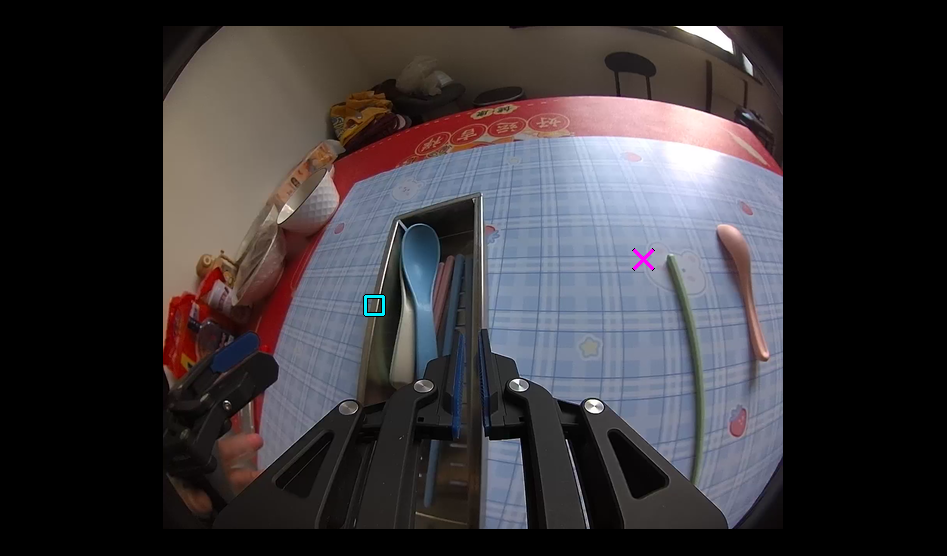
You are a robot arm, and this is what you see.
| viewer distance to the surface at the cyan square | 185 millimetres |
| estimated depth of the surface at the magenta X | 163 millimetres |
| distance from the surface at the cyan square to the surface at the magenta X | 230 millimetres |
